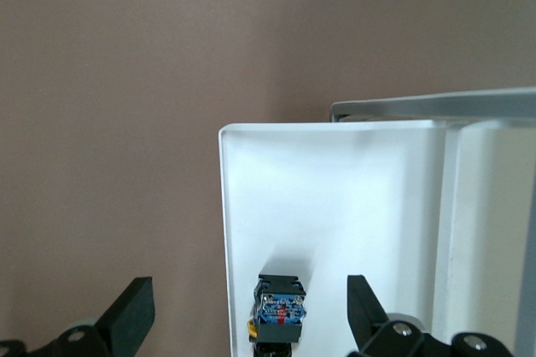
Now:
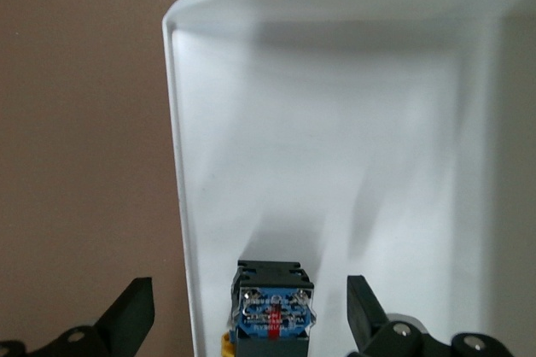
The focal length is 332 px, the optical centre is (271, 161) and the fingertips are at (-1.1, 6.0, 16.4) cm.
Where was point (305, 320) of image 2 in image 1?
[300, 314]
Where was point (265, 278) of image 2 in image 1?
[276, 288]
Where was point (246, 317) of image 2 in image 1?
[264, 311]
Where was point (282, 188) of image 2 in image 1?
[289, 230]
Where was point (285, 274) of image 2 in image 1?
[288, 285]
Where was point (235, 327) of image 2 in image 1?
[257, 316]
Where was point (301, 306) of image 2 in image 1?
[298, 305]
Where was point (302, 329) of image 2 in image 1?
[298, 319]
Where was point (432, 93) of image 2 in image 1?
[389, 171]
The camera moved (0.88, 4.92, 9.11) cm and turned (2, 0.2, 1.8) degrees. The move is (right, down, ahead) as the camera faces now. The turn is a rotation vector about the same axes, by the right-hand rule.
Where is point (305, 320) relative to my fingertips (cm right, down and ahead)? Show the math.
In image 1: (300, 314)
Lens distortion: small
Without the rotation = (300, 314) rotated by (-2, -0.2, -1.8) degrees = (304, 327)
Disparity in y = 327 - 320 = 7 px, too small to triangulate
Depth by eye ≈ 14.5 cm
Right of the camera = (x - centre x) · depth / focal length = (305 - 271) · 14.5 / 332 = 1.5 cm
Down from the camera = (y - centre y) · depth / focal length = (320 - 161) · 14.5 / 332 = 6.9 cm
From the fingertips = (right, down, depth) - fingertips = (1.5, 6.9, 14.5) - (-1.1, 6.0, 16.4) = (2.6, 0.9, -1.9) cm
Would closing now pinch that exact spot? maybe
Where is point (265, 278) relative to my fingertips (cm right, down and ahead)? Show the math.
In image 1: (276, 288)
Lens distortion: small
Without the rotation = (276, 288) rotated by (-2, -0.2, -1.8) degrees = (279, 301)
Disparity in y = 301 - 278 = 23 px
Pixels from centre = 301 - 161 = 140 px
Depth = (focal length · move down - pixels from centre · move ahead) / disparity = (332 · 4.92 - 140 · 9.11) / 23 = (1633.44 - 1275.4) / 23 = 358.04 / 23 = 15.6 cm
Right of the camera = (x - centre x) · depth / focal length = (265 - 271) · 15.6 / 332 = -0.3 cm
Down from the camera = (y - centre y) · depth / focal length = (278 - 161) · 15.6 / 332 = 5.5 cm
From the fingertips = (right, down, depth) - fingertips = (-0.3, 5.5, 15.6) - (-1.1, 6.0, 16.4) = (0.8, -0.5, -0.8) cm
Would closing now pinch that exact spot? yes
